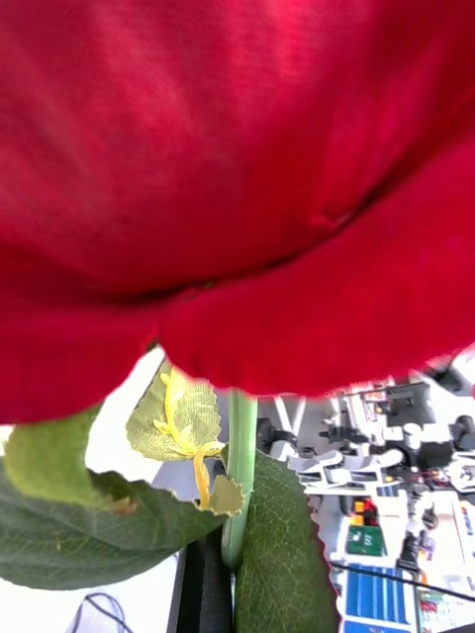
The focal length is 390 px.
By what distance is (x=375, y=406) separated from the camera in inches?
120.96

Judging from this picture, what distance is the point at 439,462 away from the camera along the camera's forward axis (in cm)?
197.0

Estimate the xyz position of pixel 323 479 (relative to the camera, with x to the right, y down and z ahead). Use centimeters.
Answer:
(52.3, 97.1, 230.5)

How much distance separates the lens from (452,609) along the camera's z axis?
11.347 feet

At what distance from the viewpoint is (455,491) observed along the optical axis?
6.644 feet

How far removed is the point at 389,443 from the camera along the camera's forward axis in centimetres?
225.9

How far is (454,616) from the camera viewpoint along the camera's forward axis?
341.3 cm

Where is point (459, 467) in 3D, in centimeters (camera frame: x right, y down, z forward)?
(116.2, 78.3, 199.2)

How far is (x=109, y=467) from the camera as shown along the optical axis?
19.63 inches

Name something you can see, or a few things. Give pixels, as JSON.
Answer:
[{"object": "bloom", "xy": [238, 178]}, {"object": "stem", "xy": [240, 465]}]

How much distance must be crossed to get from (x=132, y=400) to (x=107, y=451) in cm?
8.2

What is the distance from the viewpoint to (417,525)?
2.091 meters
